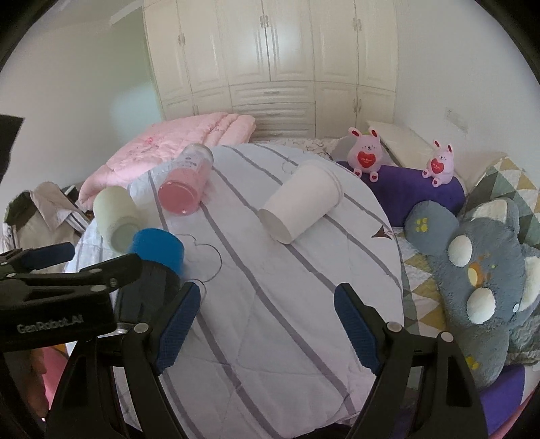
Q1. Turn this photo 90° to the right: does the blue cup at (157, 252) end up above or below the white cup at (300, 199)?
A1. above

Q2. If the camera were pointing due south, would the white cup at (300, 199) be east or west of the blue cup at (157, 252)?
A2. west

